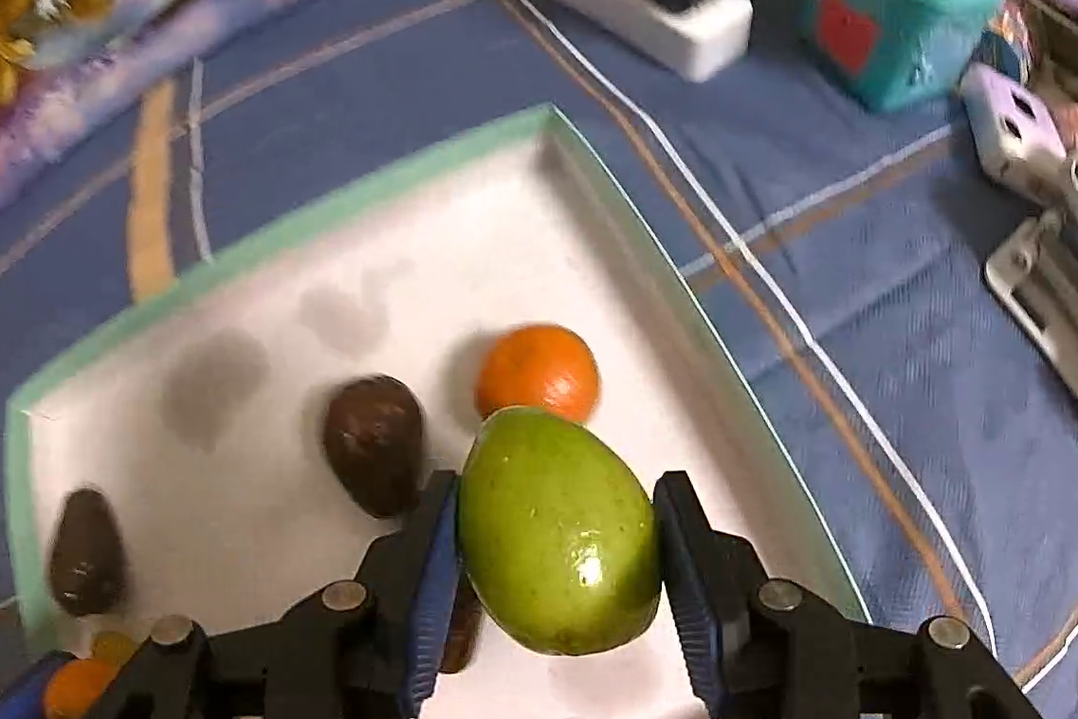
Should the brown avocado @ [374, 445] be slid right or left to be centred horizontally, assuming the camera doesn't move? right
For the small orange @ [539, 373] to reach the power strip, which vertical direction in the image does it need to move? up
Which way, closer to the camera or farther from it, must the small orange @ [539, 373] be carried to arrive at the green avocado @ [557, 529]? closer
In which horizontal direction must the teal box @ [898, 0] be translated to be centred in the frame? left
